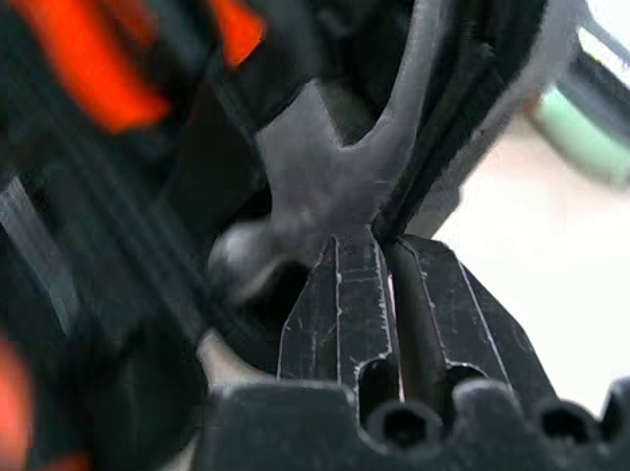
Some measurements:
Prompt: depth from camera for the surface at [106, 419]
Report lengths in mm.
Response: about 144 mm

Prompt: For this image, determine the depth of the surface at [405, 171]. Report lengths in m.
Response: about 0.108 m

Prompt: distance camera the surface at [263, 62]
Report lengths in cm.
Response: about 14.5 cm

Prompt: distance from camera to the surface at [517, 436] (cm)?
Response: about 5.3 cm

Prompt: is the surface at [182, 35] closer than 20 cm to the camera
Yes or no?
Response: yes

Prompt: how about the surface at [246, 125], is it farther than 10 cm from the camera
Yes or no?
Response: yes

